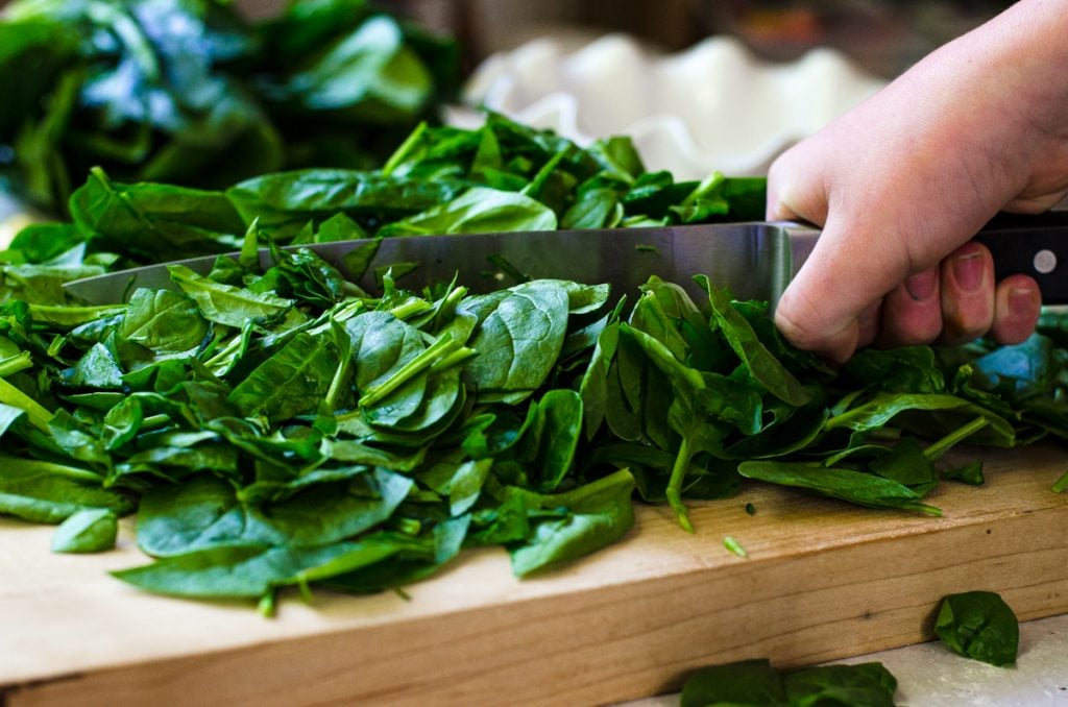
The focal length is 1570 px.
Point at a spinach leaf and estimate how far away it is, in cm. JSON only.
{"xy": [839, 485], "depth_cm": 39.1}
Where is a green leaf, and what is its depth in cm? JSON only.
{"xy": [264, 523], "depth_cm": 36.0}
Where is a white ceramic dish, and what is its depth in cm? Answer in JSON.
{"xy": [670, 98], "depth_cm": 80.7}
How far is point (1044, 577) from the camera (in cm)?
40.8
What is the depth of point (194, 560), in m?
0.35
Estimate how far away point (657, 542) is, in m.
0.38
